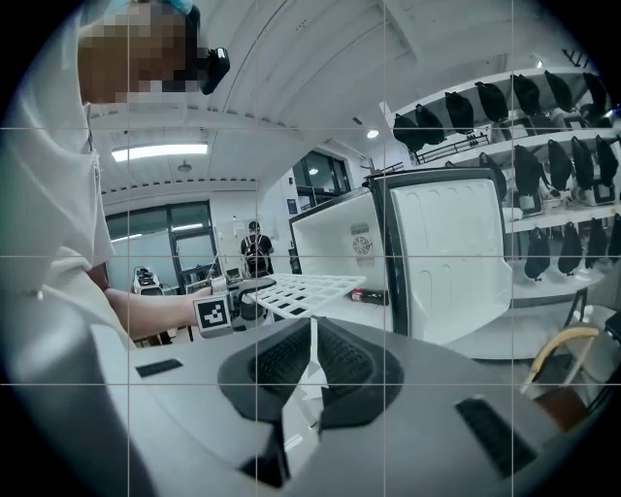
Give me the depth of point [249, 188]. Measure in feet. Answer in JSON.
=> {"result_ft": 10.6}
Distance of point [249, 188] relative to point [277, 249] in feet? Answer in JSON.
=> {"result_ft": 5.3}
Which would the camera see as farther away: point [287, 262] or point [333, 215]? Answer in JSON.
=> {"result": "point [287, 262]"}
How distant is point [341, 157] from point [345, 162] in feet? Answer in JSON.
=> {"result_ft": 0.9}
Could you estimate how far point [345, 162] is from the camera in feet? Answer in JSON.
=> {"result_ft": 18.4}
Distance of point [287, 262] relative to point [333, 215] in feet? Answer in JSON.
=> {"result_ft": 10.2}
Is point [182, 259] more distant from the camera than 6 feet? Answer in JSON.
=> {"result": true}
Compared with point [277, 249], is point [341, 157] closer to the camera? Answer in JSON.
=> {"result": false}
